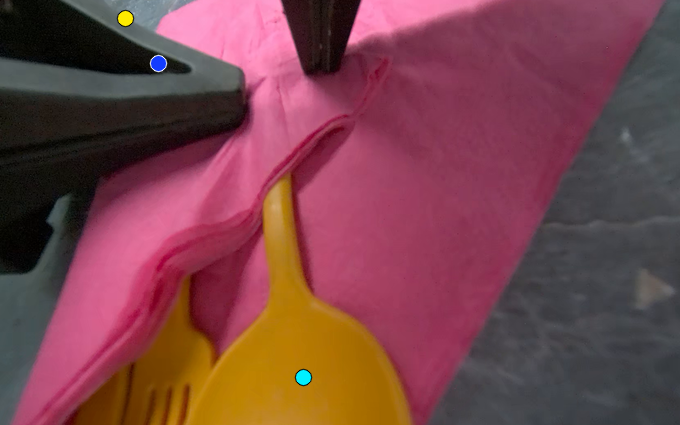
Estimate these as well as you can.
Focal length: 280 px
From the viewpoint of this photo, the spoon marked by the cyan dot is 5.1 cm away.
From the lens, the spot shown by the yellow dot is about 8.1 cm away.
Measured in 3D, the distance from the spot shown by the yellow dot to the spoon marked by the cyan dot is 10.9 cm.
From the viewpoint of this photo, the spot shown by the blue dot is 8.0 cm away.
